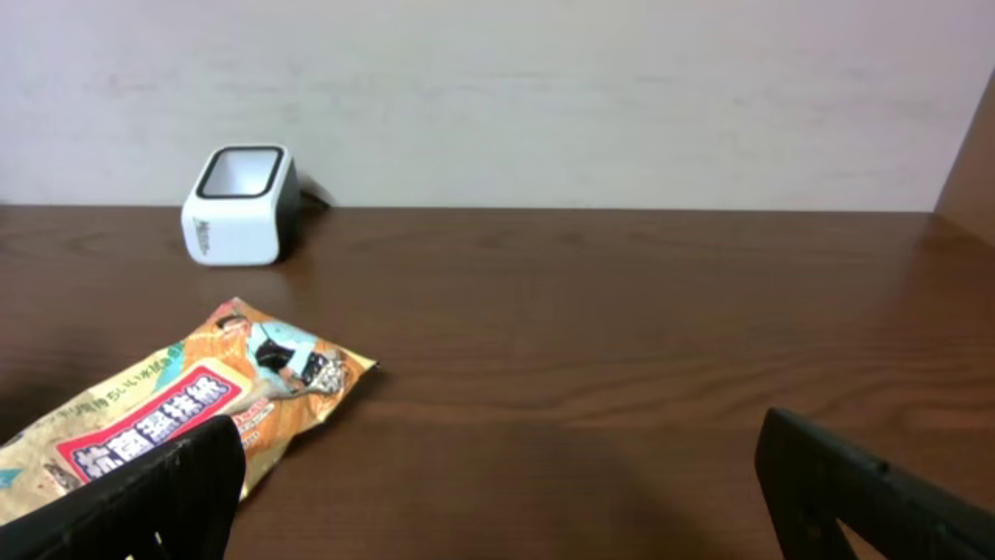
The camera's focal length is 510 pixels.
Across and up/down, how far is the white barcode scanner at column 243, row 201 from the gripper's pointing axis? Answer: 23 cm to the left, 6 cm down.
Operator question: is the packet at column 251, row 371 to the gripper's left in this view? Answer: Yep.
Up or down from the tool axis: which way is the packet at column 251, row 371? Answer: Down.
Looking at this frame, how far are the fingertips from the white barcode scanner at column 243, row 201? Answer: About 44 cm.
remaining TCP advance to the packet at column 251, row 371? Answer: About 18 cm.
